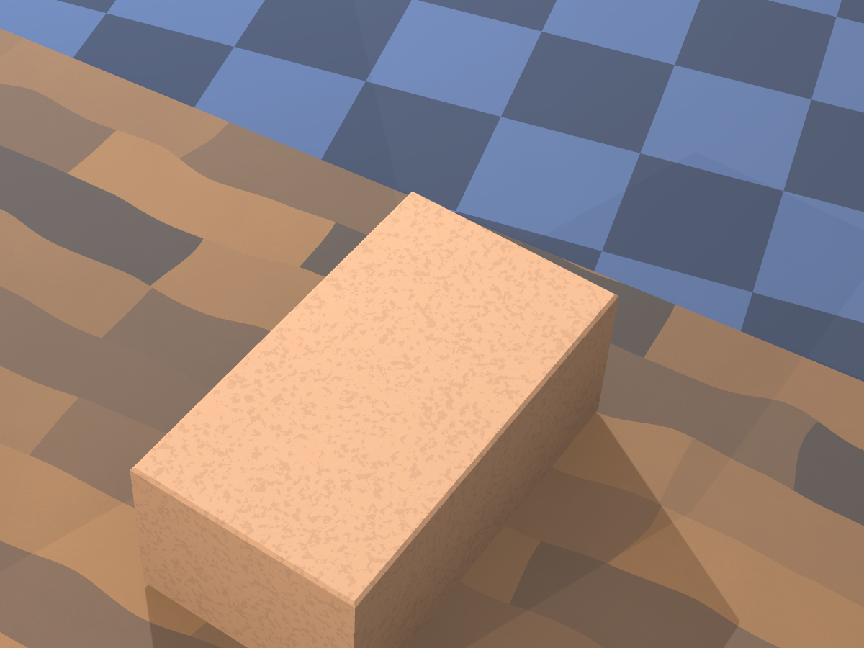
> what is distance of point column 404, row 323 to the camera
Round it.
42cm
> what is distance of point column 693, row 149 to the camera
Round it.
53cm
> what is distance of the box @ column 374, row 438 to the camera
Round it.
39cm
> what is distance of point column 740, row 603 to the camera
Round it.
42cm
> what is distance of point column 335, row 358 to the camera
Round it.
41cm
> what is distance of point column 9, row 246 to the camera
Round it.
49cm
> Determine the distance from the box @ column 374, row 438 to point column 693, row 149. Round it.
18cm
